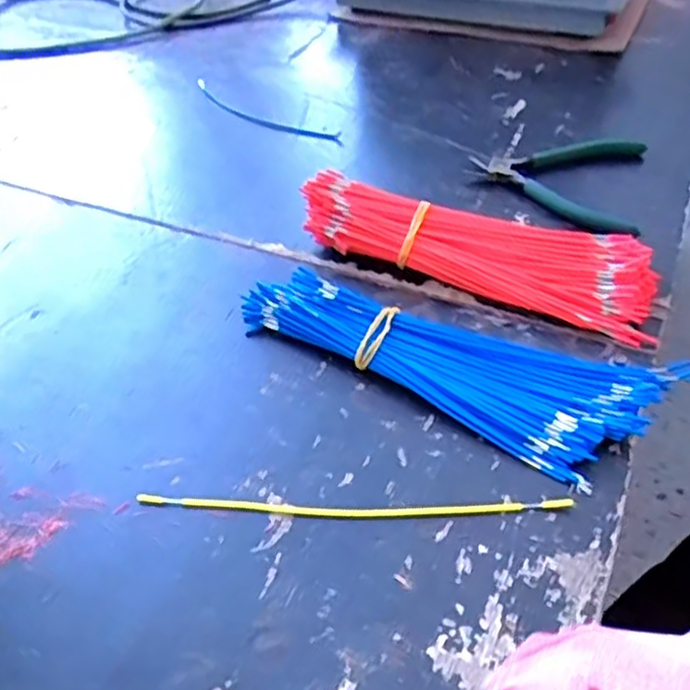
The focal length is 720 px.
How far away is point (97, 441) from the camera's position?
1.389 feet

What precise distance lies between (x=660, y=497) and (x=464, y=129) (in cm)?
62.7

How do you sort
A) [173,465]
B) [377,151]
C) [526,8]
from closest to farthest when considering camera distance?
1. [173,465]
2. [377,151]
3. [526,8]

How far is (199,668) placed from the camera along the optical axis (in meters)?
0.326

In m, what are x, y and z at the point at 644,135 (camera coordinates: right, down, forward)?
(0.258, -0.180, 0.620)

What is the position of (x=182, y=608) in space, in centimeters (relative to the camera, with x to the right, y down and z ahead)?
(-7.8, 12.7, 34.8)

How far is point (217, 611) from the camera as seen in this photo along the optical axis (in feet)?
1.138

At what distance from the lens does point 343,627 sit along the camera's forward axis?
33.6 centimetres

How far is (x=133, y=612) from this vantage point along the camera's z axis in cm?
34.7

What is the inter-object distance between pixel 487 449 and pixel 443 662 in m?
0.124

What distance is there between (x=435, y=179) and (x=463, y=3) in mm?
296

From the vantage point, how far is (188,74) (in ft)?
2.546

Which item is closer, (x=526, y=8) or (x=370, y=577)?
(x=370, y=577)

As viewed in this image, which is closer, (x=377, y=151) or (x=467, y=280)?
(x=467, y=280)

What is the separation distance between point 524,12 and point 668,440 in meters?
0.639

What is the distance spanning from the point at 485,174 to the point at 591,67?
25.7cm

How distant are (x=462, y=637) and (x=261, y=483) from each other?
13.4cm

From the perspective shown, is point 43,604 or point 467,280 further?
point 467,280

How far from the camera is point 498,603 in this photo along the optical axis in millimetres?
339

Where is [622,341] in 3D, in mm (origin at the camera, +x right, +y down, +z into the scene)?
(176, -2, 457)

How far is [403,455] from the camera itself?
0.405 m

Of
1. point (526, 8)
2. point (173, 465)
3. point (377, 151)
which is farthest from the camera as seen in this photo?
point (526, 8)

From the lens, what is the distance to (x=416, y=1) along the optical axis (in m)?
0.818
